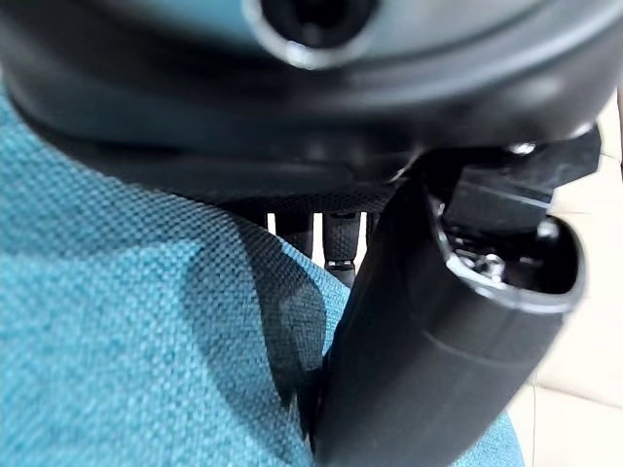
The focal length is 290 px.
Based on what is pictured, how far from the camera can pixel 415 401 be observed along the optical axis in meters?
0.069

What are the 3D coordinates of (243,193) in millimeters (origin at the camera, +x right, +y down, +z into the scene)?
(-19, -12, 68)

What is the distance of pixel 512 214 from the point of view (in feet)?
0.204

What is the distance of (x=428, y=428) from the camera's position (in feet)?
0.234

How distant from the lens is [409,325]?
0.063 m

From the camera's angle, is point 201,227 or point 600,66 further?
point 201,227

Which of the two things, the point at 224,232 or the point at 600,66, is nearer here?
the point at 600,66

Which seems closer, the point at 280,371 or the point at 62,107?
the point at 62,107

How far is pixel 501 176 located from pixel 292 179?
4.3 cm

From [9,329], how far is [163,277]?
0.025 m

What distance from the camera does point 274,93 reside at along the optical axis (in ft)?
0.159

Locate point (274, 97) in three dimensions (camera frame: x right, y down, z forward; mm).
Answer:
(-8, -24, 49)

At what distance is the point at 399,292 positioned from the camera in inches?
2.48

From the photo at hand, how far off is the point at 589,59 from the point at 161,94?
68 millimetres

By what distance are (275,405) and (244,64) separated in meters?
0.069

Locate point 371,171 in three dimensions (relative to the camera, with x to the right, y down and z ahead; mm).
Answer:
(10, -15, 62)

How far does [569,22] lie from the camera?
42 mm

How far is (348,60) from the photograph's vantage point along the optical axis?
46 mm

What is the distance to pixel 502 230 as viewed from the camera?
64 mm

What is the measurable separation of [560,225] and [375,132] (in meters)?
0.046
